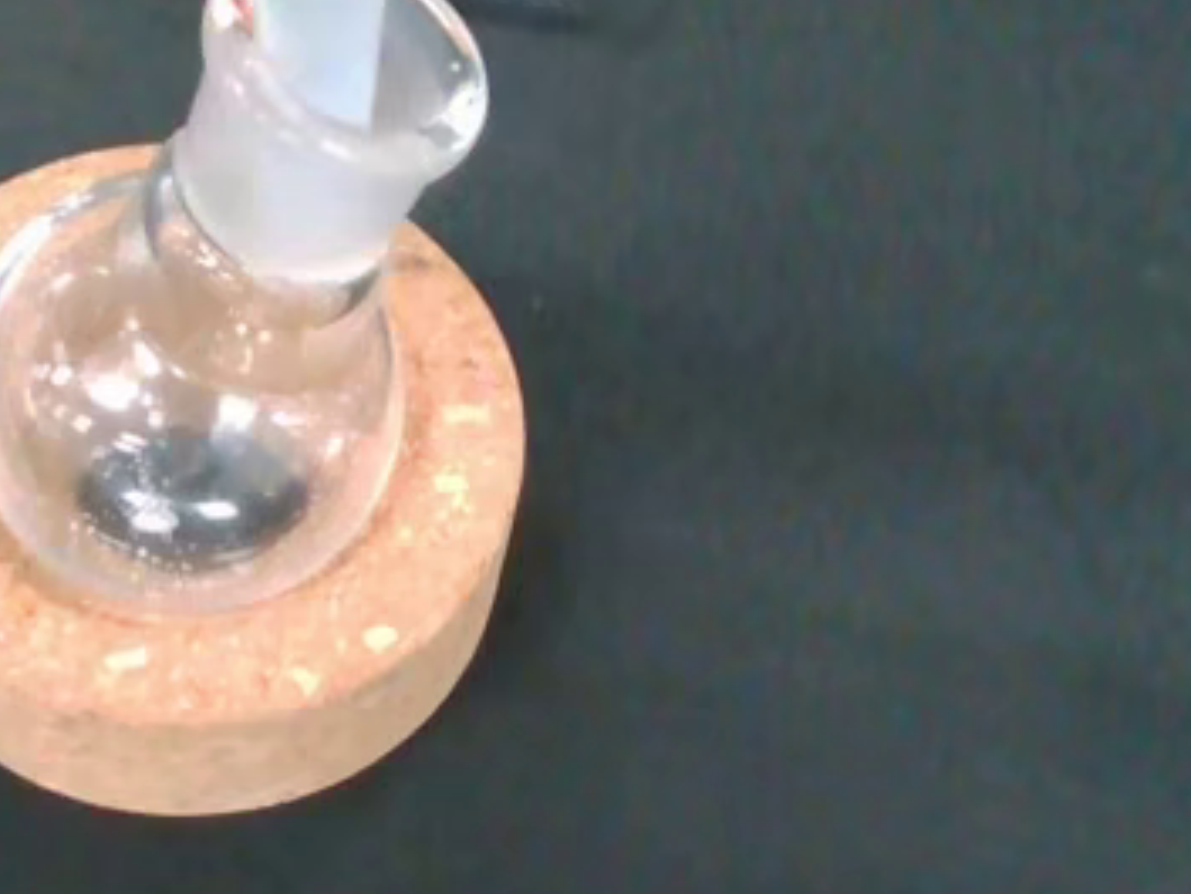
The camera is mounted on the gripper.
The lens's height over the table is 234mm.
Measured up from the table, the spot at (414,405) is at 30mm.
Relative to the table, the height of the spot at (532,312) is 0mm.
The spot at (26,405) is 38mm above the table.
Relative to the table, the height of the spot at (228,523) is 34mm.
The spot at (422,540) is 30mm above the table.
